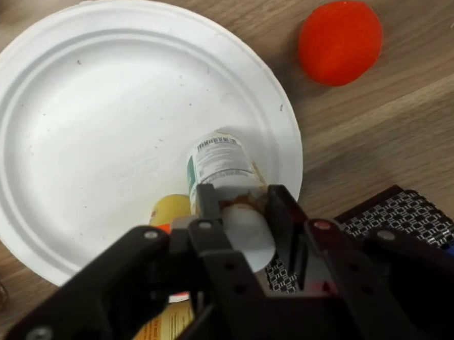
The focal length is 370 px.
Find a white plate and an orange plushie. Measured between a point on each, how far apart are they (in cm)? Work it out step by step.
White plate: pixel (126, 75), depth ~ 23.9 cm
Orange plushie: pixel (339, 46), depth ~ 19.3 cm
Difference in the image plane ~ 11.6 cm
Depth difference = 23.9 - 19.3 = 4.6 cm
Total distance = sqrt(difference in the image plane**2 + depth difference**2) = sqrt(11.6**2 + 4.6**2) = 12.5 cm
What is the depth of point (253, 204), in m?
0.172
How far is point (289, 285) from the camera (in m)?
0.250
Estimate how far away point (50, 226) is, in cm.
28.1
